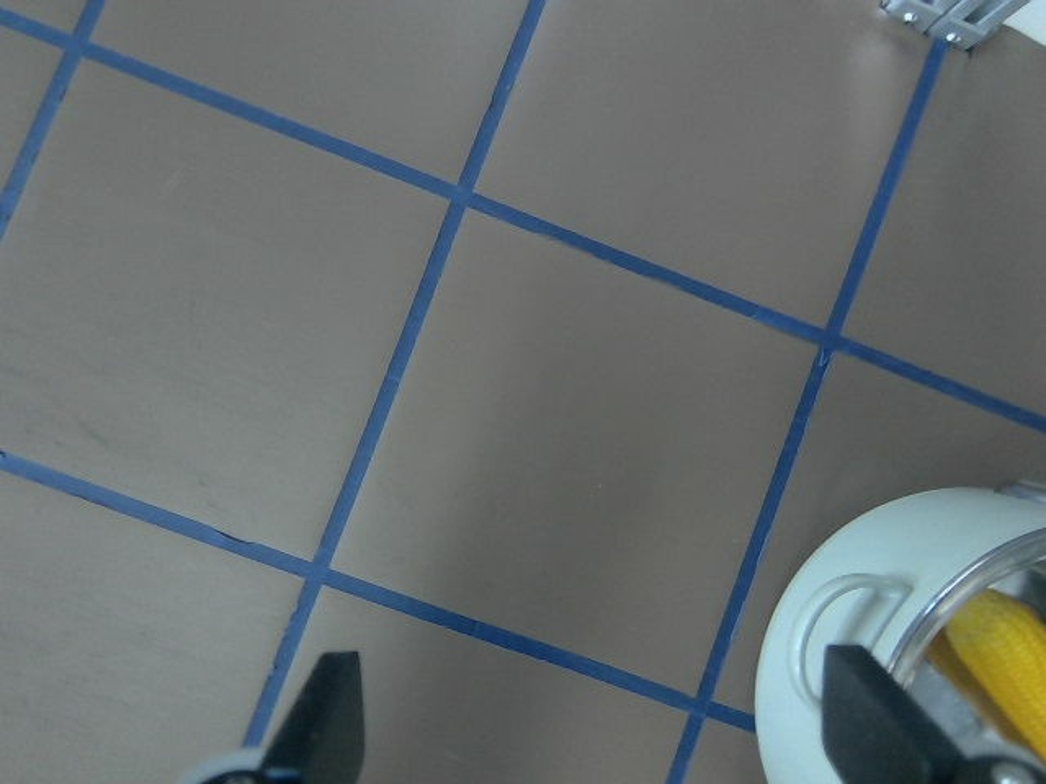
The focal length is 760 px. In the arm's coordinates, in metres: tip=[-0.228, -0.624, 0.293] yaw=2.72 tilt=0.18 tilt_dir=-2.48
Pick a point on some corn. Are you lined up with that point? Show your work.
Corn: pixel (997, 636)
Going straight down, the gripper lands at: (508, 517)
Error right in the picture: about 0.243 m
Error up in the picture: about -0.055 m
Picture right, in the arm's axes = (cos(yaw), sin(yaw)) = (cos(2.72), sin(2.72)) = (-0.912, 0.409)
Picture up, in the arm's axes = (-sin(yaw), cos(yaw)) = (-0.409, -0.912)
Move = error right * picture right + error up * picture up = 0.243 * (-0.912, 0.409) + (-0.055) * (-0.409, -0.912) = (-0.199, 0.150) m
New position = tip + move = (-0.228, -0.624) + (-0.199, 0.150) = (-0.427, -0.474) m
Distance to move = sqrt((-0.199)^2 + 0.150^2) = 0.249 m
Lined up (within 0.02 m)? 0.249 >= 0.02, so no
